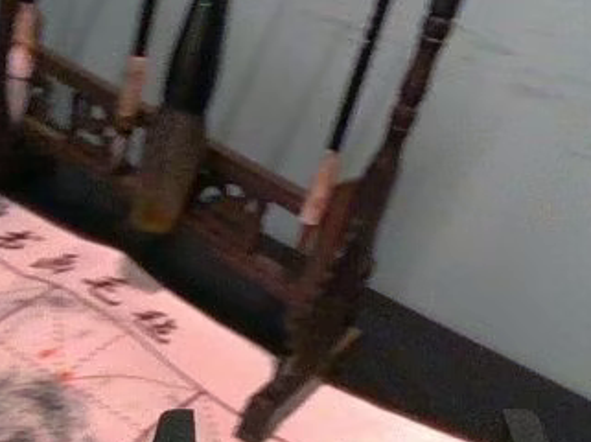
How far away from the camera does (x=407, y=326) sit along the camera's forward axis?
0.451 m

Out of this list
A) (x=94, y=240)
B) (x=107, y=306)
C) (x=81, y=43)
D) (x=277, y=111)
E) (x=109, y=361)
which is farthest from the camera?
(x=81, y=43)

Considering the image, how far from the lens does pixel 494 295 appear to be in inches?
17.77

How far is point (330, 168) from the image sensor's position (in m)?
0.320

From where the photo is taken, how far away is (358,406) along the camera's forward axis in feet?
1.223

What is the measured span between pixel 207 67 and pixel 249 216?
0.077 metres

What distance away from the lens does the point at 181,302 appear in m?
0.415

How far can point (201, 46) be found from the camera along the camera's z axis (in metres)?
0.331

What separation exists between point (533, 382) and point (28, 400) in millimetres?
285

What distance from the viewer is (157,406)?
0.338 metres

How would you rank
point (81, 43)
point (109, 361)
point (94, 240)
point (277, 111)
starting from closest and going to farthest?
point (109, 361)
point (94, 240)
point (277, 111)
point (81, 43)

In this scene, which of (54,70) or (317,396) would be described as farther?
(54,70)

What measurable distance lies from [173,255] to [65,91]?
15.3 cm

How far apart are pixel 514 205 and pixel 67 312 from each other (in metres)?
0.261

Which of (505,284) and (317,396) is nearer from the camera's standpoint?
(317,396)

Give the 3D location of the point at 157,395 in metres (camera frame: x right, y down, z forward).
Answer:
(-0.065, 0.082, 0.344)

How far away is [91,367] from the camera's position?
1.136 feet

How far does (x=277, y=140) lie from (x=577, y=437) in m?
0.260

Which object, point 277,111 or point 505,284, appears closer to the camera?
point 505,284

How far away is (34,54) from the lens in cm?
41.0

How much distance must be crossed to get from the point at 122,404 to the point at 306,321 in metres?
0.092

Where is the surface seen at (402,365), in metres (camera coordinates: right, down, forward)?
(0.061, 0.083, 0.416)

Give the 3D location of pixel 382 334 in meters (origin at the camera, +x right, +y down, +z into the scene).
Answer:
(0.052, 0.068, 0.437)
